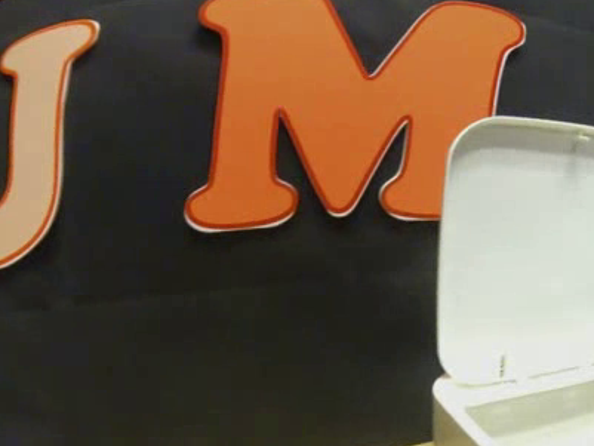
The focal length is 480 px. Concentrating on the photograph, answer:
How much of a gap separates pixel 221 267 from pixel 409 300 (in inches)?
9.88

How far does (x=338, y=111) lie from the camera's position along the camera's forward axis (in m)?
0.546

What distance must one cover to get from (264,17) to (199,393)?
1.708 feet

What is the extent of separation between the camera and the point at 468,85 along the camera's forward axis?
56.3cm

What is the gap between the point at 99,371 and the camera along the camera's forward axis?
551 mm

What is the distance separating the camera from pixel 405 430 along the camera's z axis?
640 mm

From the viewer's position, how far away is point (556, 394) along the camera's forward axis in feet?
0.959

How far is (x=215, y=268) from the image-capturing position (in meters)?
0.559

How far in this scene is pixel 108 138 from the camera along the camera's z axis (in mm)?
509

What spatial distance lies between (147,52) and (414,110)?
1.082 feet

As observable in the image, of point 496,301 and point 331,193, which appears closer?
point 496,301

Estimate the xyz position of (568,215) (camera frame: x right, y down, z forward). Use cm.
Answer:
(18.9, -1.3, 30.0)

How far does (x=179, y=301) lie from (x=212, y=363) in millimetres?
101

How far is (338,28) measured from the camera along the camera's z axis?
0.528 m

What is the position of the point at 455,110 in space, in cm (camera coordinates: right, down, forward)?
(18.6, -16.9, 56.7)

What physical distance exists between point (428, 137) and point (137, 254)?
0.378m

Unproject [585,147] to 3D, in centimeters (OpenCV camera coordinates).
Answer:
(19.7, -7.3, 29.3)

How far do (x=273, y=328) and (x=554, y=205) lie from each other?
15.40 inches

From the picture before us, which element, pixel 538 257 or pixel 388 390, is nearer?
pixel 538 257

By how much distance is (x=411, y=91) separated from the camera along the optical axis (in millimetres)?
554

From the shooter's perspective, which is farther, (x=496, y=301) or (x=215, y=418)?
(x=215, y=418)
